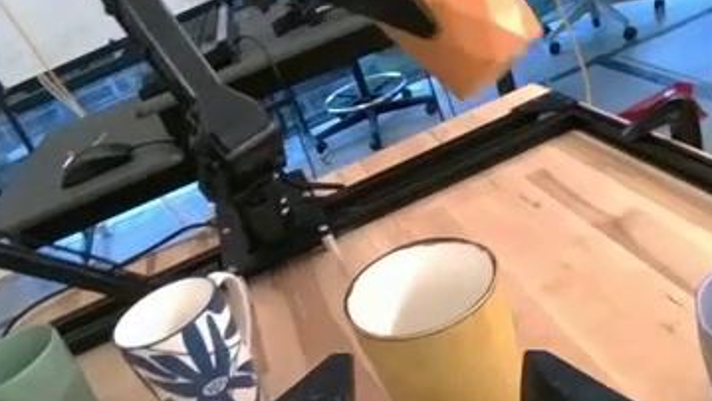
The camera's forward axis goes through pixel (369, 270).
Query: Quick one: the yellow-sided mug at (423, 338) relative to the gripper fingertips, in centimeters, axes x right, y down, z forward?
Result: (1.1, 1.7, 22.7)
Query: How far is the handle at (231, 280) from the fingertips along the camera's axes (x right, y down, z forward)? Express x, y, z in centimeters as the signed offset from the fingertips to it.
Result: (-13.3, -0.9, 41.7)
